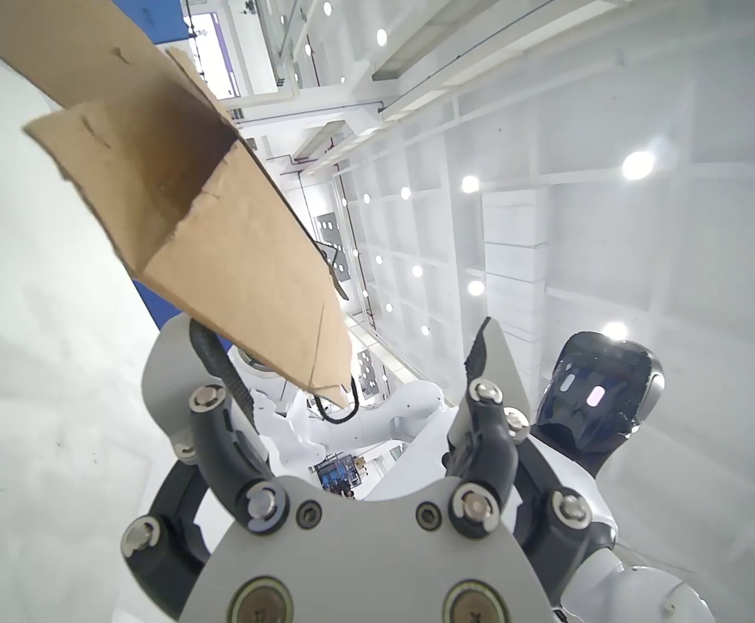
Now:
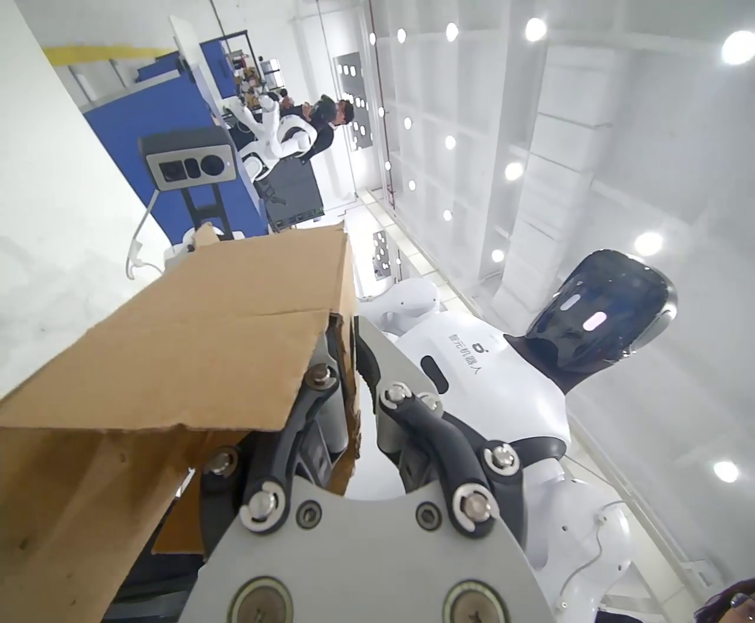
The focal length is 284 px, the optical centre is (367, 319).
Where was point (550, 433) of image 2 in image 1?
[596, 518]
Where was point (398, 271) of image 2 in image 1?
[386, 387]
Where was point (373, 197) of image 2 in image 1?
[355, 320]
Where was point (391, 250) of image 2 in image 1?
[376, 367]
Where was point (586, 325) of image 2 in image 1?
[589, 401]
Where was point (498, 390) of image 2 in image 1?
hidden
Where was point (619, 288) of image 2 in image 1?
[606, 363]
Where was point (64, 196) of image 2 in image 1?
[94, 320]
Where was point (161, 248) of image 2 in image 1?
hidden
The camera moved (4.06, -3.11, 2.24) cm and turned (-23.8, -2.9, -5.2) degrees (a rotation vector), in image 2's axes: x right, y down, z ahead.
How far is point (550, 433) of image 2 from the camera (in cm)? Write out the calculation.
In image 1: (596, 518)
Lens distortion: too large to triangulate
Estimated depth ~ 38.4 cm
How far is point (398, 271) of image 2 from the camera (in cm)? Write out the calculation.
In image 1: (386, 387)
Lens distortion: small
With the camera's turn undone = (386, 387) rotated by (23.8, 2.9, 5.2) degrees = (400, 269)
Shift in x = 400 - 398 = 2 px, too small to triangulate
Estimated depth ~ 666.4 cm
